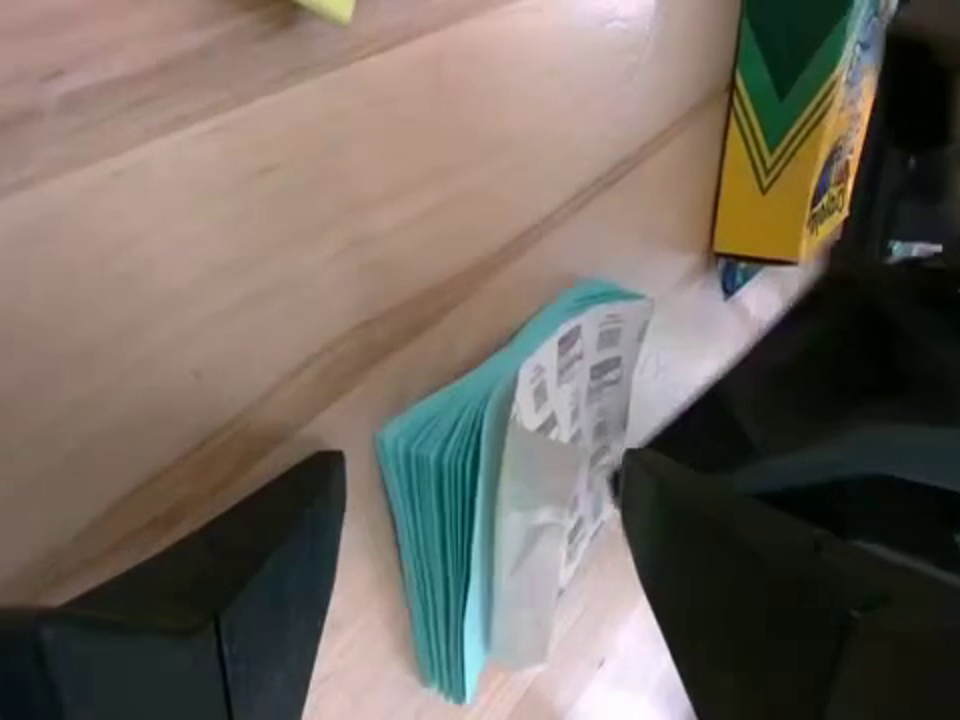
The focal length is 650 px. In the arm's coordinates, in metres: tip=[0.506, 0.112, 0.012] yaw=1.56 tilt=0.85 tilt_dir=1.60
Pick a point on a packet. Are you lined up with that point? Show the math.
Packet: at (515, 481)
Going straight down, the gripper lands at: (430, 454)
Error right in the picture ≈ 0.018 m
Error up in the picture ≈ -0.011 m
Picture right, in the arm's axes = (cos(yaw), sin(yaw)) = (cos(1.56), sin(1.56)) = (0.011, 1.000)
Picture up, in the arm's axes = (-sin(yaw), cos(yaw)) = (-1.000, 0.011)
Move = error right × picture right + error up × picture up = 0.018 × (0.011, 1.000) + (-0.011) × (-1.000, 0.011) = (0.011, 0.018) m
Target = tip + move = (0.506, 0.112) + (0.011, 0.018) = (0.517, 0.130) m
Distance to move = √(0.011² + 0.018²) = 0.021 m
Lined up (within 0.02 m)? 0.021 ≥ 0.02, so no
